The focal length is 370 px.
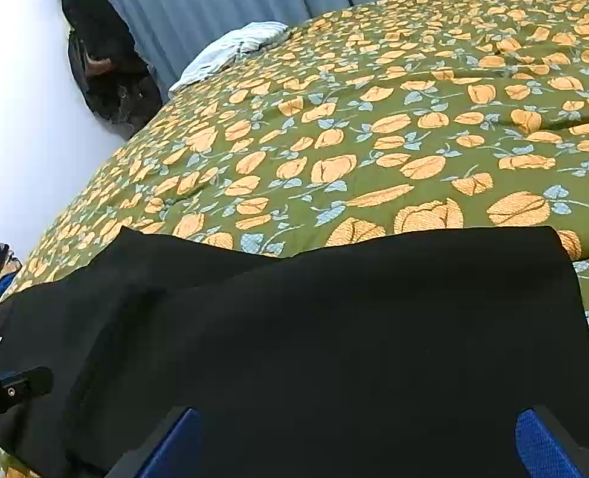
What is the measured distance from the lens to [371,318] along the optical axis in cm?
18.6

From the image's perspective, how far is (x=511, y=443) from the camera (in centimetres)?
11.0

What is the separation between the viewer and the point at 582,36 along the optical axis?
46.8 cm

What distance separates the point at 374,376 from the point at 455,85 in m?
0.381

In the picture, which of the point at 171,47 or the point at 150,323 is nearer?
the point at 150,323

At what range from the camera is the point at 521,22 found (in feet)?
1.998

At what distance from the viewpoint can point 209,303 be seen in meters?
0.243

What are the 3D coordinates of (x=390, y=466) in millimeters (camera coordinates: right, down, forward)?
(36, 90, 125)

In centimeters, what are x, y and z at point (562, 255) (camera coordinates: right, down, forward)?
(14.0, 0.4, 16.0)

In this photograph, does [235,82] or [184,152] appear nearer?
[184,152]

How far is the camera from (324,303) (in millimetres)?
203

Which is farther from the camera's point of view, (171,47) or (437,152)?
(171,47)

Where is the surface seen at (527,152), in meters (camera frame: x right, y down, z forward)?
(0.191, -0.081, 0.265)

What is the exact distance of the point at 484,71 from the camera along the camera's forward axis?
1.360 ft

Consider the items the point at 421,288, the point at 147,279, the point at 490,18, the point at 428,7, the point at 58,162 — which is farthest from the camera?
the point at 58,162

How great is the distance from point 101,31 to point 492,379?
9.027 ft

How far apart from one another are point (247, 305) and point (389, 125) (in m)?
0.266

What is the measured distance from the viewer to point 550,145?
10.49 inches

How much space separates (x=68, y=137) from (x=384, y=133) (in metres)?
2.482

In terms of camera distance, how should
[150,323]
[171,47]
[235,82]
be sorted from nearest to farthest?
[150,323]
[235,82]
[171,47]

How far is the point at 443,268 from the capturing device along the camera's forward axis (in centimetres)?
18.0

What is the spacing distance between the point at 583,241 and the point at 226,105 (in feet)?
2.399

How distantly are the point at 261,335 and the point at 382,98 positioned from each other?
34.6 cm
